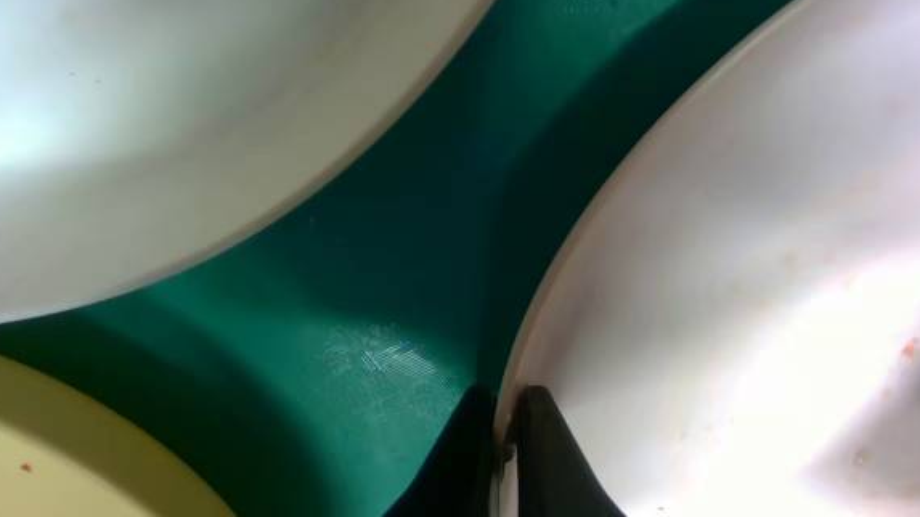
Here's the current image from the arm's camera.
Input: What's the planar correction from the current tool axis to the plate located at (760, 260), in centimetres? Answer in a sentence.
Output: The planar move that aligns the end effector with the plate located at (760, 260) is 4.5 centimeters right and 2.7 centimeters up.
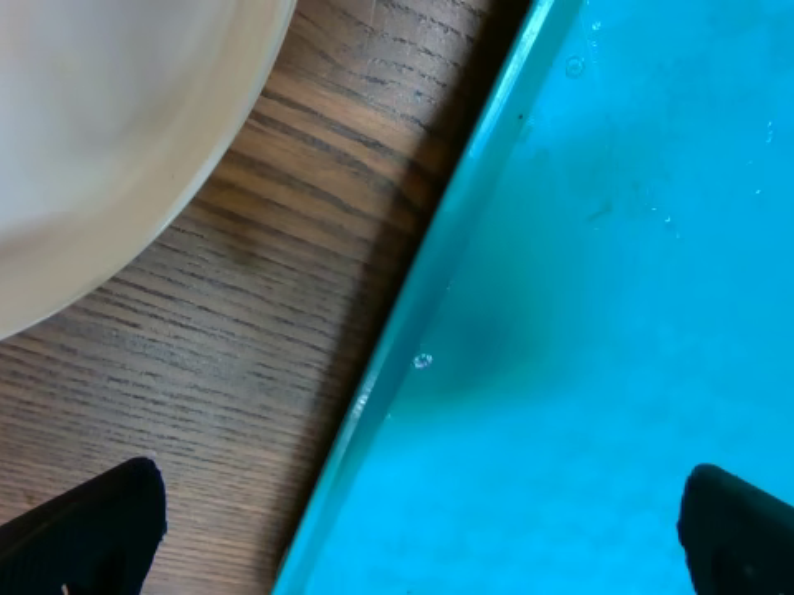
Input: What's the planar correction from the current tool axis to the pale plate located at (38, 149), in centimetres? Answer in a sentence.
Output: The planar move that aligns the end effector with the pale plate located at (38, 149) is 7.5 centimeters left and 5.2 centimeters up.
